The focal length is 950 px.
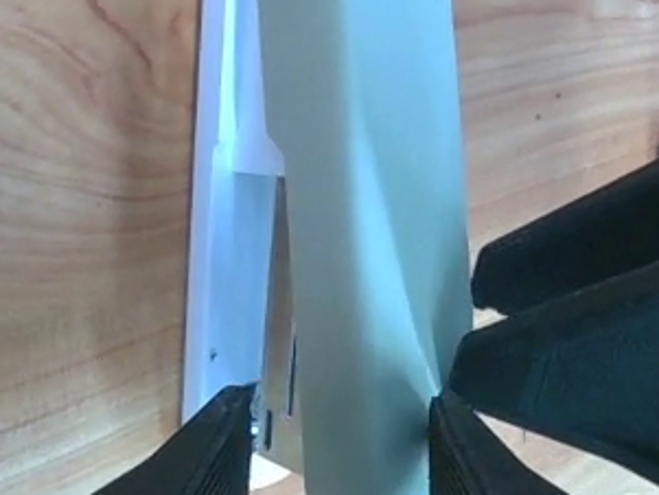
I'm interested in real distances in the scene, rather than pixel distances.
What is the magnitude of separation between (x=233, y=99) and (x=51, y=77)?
0.032 meters

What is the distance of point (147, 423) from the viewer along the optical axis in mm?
179

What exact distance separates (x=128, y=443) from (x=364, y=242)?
0.064m

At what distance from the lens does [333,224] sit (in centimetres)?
14.9

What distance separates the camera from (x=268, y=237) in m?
0.177

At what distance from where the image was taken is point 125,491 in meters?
0.099

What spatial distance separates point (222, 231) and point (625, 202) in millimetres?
71

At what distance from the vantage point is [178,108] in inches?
6.90

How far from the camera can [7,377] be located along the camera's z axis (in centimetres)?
15.8

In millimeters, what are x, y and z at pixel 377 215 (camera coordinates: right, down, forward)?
(8, -5, 149)

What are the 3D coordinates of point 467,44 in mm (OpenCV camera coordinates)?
(33, -48, 227)

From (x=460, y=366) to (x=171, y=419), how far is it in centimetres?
6.2

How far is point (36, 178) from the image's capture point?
15.8 cm

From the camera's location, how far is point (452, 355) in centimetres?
15.3

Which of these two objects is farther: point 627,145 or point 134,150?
point 627,145

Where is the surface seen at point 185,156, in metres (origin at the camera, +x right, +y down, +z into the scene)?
(-0.027, -0.017, 0.177)

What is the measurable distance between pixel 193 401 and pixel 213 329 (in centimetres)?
1.5

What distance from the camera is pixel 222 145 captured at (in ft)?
0.559

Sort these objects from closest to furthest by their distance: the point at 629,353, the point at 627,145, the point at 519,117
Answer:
1. the point at 629,353
2. the point at 519,117
3. the point at 627,145

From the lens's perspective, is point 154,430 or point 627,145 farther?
point 627,145

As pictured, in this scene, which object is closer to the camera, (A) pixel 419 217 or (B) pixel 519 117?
(A) pixel 419 217

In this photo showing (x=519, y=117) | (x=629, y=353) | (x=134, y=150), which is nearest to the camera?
(x=629, y=353)
